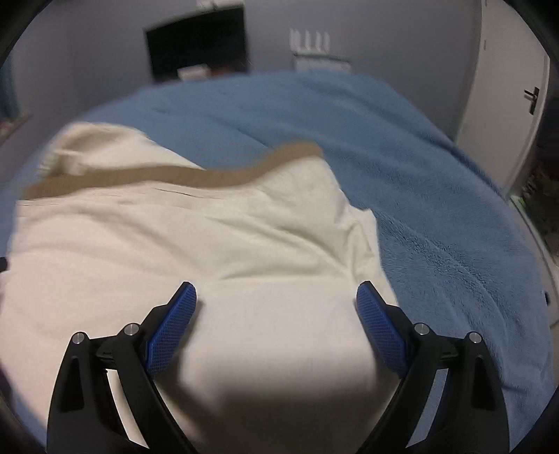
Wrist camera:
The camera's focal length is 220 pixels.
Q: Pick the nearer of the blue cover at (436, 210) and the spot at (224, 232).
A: The spot at (224, 232)
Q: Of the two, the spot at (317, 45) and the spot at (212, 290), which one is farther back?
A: The spot at (317, 45)
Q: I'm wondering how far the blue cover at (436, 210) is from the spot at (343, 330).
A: 17.2cm
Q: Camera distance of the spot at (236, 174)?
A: 16.8cm
